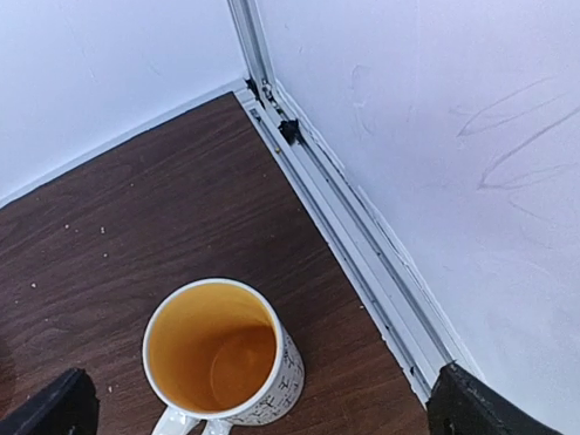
Should the jaws be shifted right to match up with the white mug? True or false?
False.
how far forward must the claw go to be level with the white mug
Answer in mm.
165 mm.
